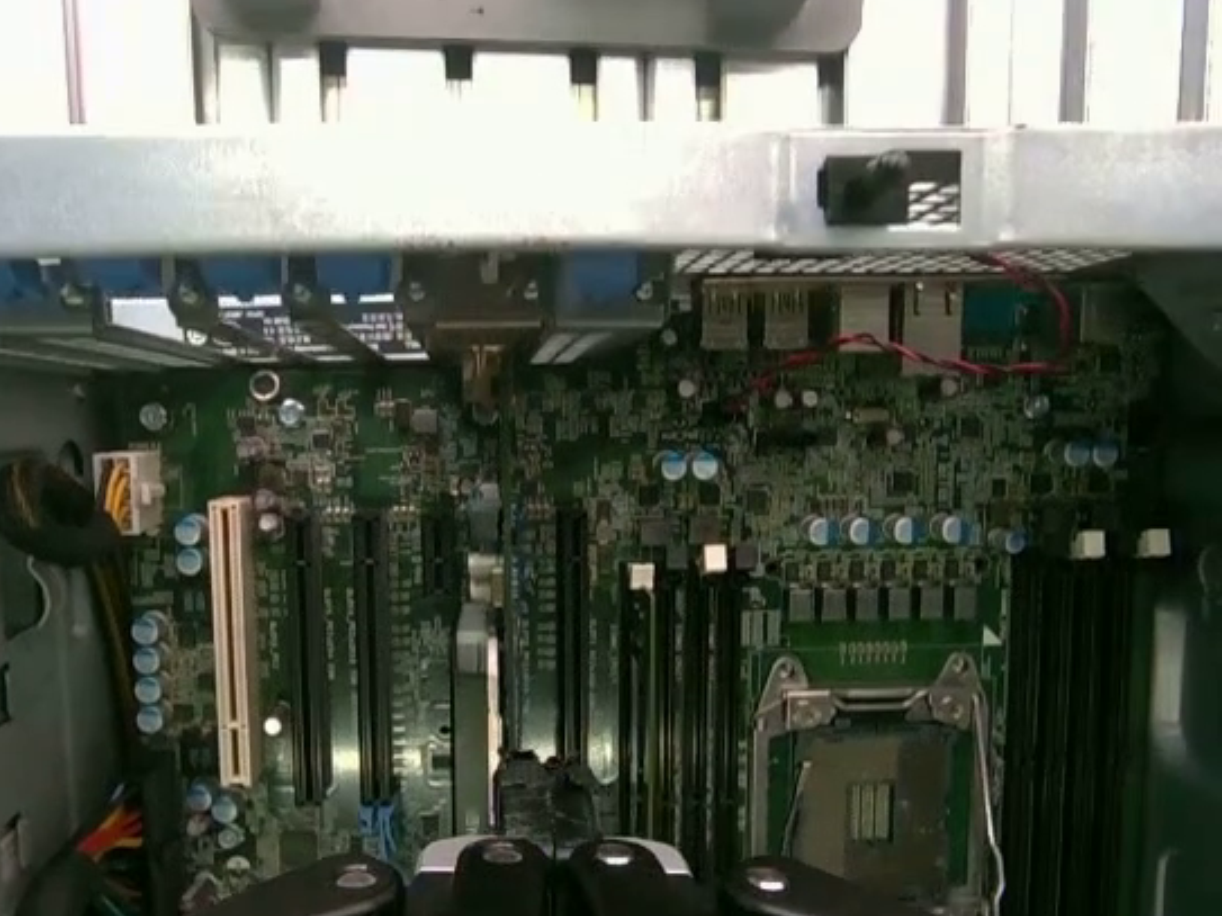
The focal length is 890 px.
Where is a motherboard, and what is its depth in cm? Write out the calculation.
Pixel: (674, 588)
Edge pixels: (131, 592), (1013, 603)
Size in pixels = √((1013 - 131)² + (603 - 592)²) = 882 px
Physical size ≈ 27.5 cm
Depth = focal length · physical size / size in pixels = 890 · 27.5 / 882 = 27.7 cm
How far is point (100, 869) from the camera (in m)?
0.235
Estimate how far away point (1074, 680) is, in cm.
27.9
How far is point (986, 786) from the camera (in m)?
0.278
